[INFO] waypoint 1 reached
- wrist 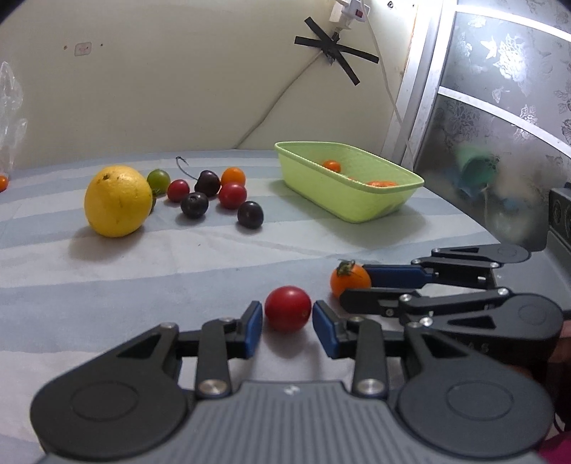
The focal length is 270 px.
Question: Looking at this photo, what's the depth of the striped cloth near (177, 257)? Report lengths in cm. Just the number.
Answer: 20.2

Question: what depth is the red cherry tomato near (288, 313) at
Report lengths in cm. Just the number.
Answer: 13.7

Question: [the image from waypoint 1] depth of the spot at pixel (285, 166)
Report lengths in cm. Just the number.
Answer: 34.1

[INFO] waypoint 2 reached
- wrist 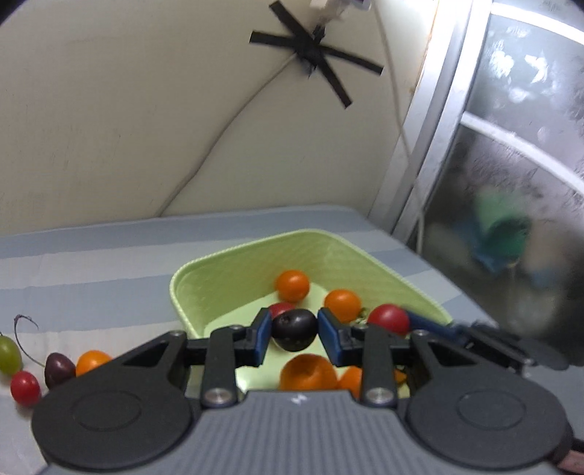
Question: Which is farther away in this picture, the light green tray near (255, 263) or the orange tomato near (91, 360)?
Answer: light green tray

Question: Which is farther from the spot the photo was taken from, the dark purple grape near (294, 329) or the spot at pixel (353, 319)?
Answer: spot at pixel (353, 319)

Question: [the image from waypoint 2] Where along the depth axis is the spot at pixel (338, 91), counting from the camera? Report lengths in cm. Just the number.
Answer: 37.3

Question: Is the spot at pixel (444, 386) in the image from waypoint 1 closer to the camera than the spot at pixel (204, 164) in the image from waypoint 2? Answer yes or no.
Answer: Yes

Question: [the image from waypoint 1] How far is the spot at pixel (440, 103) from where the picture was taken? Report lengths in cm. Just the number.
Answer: 56.0

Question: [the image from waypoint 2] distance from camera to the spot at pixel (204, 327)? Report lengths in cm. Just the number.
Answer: 19.5

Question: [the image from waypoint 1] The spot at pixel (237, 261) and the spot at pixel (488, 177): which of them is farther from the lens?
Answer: spot at pixel (488, 177)

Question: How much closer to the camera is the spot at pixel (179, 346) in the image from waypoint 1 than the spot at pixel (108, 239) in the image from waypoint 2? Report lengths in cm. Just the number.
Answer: 19.0

